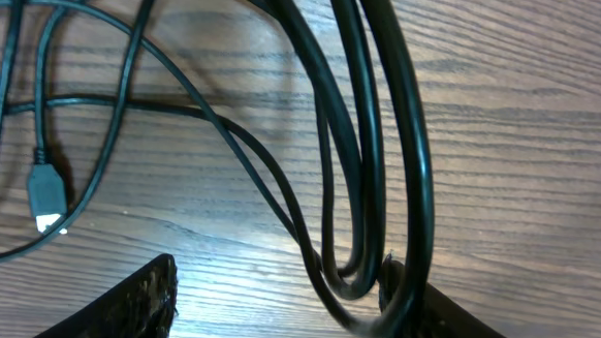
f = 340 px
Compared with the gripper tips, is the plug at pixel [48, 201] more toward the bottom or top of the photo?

top

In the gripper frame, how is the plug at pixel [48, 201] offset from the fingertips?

left: 4.7 inches, down: 0.9 inches, forward: 2.8 inches

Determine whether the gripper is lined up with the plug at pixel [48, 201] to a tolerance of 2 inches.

no

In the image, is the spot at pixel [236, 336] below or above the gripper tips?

below

